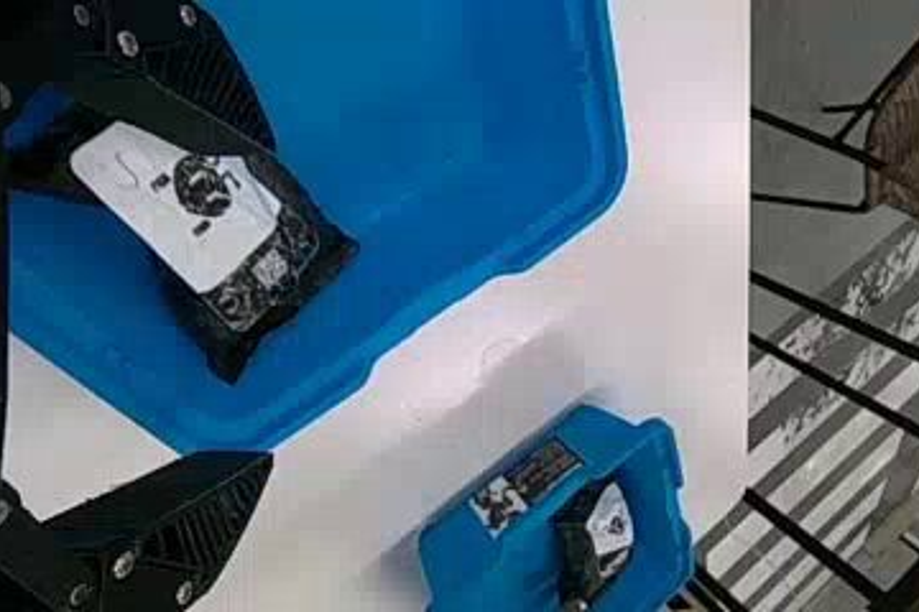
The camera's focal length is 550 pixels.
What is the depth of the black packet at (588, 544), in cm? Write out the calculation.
Actual span ≈ 6.7 cm
Opposite edges: (563, 547), (631, 541)
Span in pixels = sqrt((631 - 563)^2 + (547 - 541)^2) = 68 px
Depth = focal length * actual span / span in pixels = 550 * 6.7 / 68 = 54.2 cm
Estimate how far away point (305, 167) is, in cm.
26.0
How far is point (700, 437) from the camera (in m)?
0.651
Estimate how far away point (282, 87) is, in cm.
24.0
